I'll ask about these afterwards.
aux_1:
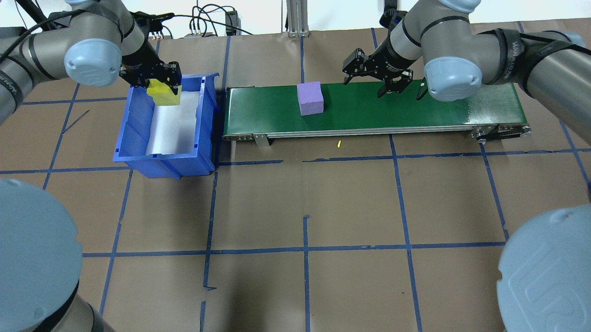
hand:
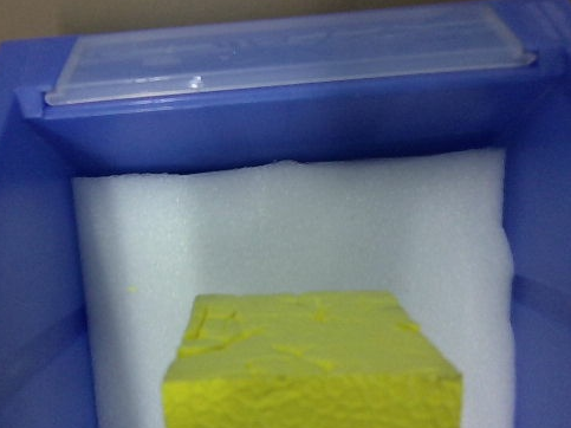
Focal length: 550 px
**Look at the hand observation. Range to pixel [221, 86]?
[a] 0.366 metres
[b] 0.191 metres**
b

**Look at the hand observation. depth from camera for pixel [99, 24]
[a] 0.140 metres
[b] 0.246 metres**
b

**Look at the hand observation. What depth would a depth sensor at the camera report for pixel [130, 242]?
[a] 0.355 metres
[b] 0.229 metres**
b

